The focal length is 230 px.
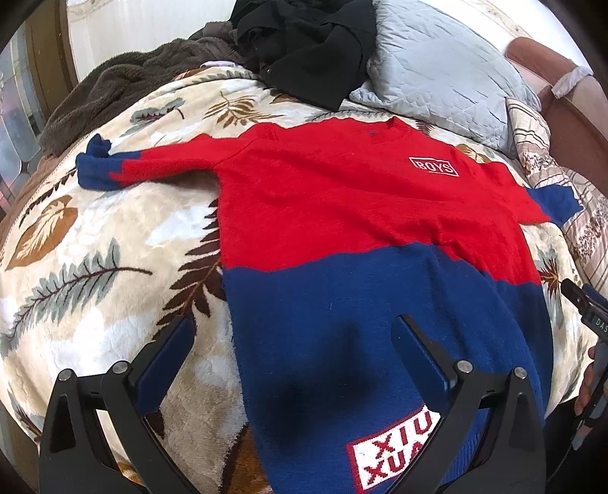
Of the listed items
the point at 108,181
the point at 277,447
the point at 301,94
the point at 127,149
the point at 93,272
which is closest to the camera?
the point at 277,447

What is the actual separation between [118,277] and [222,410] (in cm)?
13.2

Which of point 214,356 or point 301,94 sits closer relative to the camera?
point 214,356

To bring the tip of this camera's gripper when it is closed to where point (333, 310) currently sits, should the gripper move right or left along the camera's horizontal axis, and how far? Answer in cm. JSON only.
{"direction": "right", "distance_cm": 2.8}

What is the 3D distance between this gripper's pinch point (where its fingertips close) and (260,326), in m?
0.03

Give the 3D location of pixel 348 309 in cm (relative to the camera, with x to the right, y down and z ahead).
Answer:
(3.8, 4.1, 15.2)

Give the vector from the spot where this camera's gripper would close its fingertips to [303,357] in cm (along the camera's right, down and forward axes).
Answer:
(0.6, 3.1, 0.2)

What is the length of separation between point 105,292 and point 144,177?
0.12 m

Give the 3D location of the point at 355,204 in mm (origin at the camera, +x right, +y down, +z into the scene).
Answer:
(53, -38, 193)

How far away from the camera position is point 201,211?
0.669 ft

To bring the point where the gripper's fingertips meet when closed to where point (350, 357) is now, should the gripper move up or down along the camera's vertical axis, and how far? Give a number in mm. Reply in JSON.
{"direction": "down", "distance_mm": 33}

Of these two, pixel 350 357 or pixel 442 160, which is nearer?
pixel 350 357

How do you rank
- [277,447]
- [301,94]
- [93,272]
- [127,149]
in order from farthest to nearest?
[301,94], [127,149], [93,272], [277,447]

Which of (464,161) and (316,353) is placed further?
(464,161)

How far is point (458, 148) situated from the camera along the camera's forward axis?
1.167 ft

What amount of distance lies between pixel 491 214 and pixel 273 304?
0.30 m

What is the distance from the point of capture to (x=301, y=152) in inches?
8.13

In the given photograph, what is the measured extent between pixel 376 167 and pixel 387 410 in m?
0.21

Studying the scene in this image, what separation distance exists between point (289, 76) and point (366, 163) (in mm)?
310

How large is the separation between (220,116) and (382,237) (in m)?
0.30

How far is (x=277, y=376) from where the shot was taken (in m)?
0.12

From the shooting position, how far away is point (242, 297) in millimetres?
153

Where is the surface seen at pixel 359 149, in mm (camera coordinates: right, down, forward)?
(85, -128, 273)

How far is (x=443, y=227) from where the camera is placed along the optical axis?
0.634 ft

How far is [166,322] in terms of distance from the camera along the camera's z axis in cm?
14.3

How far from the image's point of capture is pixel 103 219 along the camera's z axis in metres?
0.18

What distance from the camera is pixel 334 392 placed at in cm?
11.9
